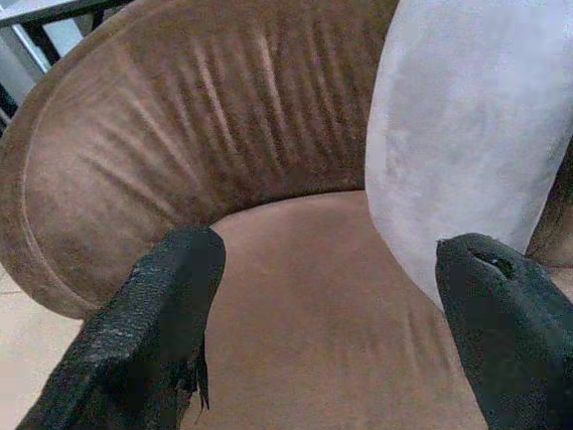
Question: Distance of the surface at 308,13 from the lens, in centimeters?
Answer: Approximately 61.2 centimeters

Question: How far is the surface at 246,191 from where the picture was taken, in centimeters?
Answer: Approximately 74.8 centimeters

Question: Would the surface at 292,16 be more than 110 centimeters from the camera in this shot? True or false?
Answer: False

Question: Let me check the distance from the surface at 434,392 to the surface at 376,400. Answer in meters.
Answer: Approximately 0.065 meters

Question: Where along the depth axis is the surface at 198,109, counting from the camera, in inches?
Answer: Approximately 26.4 inches

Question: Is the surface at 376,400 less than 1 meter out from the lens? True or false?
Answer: True

